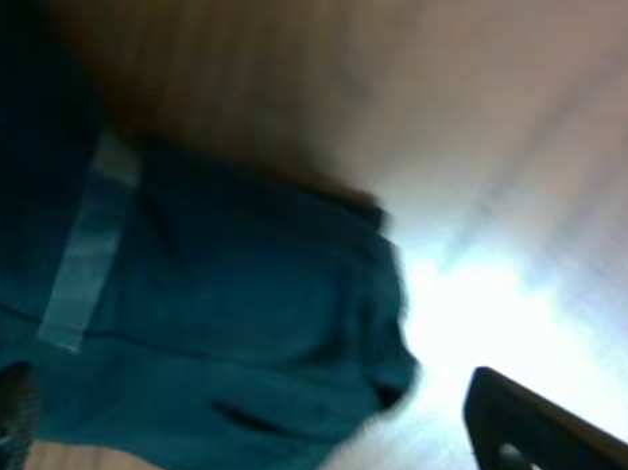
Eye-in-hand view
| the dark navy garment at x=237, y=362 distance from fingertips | 34 mm |
